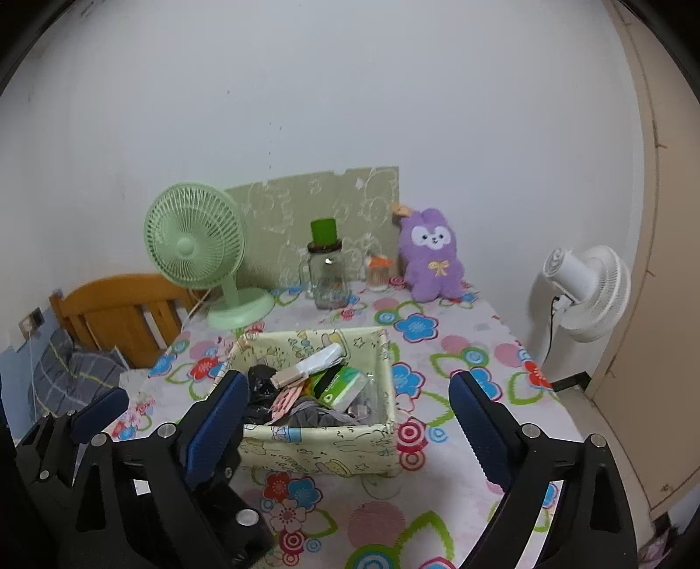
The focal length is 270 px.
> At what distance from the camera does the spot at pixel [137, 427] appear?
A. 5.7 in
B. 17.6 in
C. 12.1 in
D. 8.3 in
C
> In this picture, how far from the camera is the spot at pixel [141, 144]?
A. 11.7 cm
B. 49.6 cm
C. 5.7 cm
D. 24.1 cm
B
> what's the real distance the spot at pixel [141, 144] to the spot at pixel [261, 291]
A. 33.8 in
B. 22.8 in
B
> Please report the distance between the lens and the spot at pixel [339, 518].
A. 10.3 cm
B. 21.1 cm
B
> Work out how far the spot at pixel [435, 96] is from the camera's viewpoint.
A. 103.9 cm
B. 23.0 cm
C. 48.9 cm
C
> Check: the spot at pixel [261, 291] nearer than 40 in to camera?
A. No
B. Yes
B
